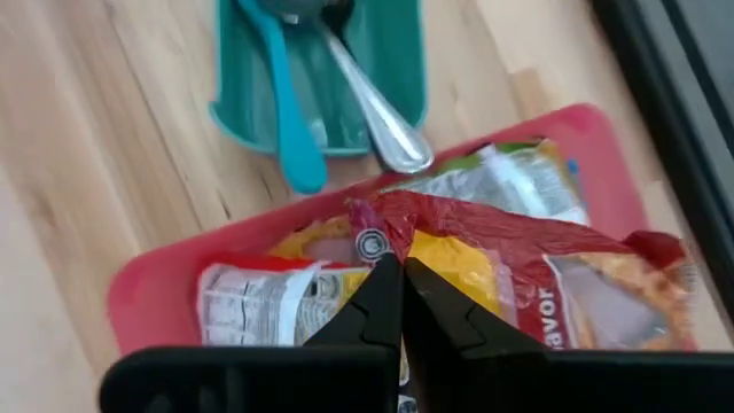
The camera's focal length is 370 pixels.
Q1. Range to the metal spoon at 367,109?
A: 30.6 centimetres B: 17.9 centimetres C: 10.5 centimetres D: 52.3 centimetres
A1. B: 17.9 centimetres

Q2. How long would a straight line from the point at 302,134 to the metal spoon at 367,109 be?
A: 3.6 centimetres B: 7.0 centimetres
A2. A: 3.6 centimetres

Q3. Quick one: the point at 544,141 or the point at 478,100, which is farther out from the camera?
A: the point at 544,141 B: the point at 478,100
A3. B: the point at 478,100

Q4. As seen in the photo, which lies farther from the camera: the point at 88,115 or the point at 252,339?
A: the point at 252,339 B: the point at 88,115
A4. B: the point at 88,115

Q5. farther from camera: the point at 302,134 than the point at 52,326?
A: Yes B: No
A5. B: No

Q6. I want to know how far the point at 44,182 is from the point at 88,115.
A: 4.3 centimetres B: 2.5 centimetres
A6. A: 4.3 centimetres

Q7. Calculate the distance from the point at 478,100 to the point at 252,339.
A: 10.0 centimetres B: 21.0 centimetres
A7. B: 21.0 centimetres

Q8. Let me know the depth of the point at 44,182.
A: 11.7 centimetres B: 6.8 centimetres C: 19.9 centimetres
A8. C: 19.9 centimetres

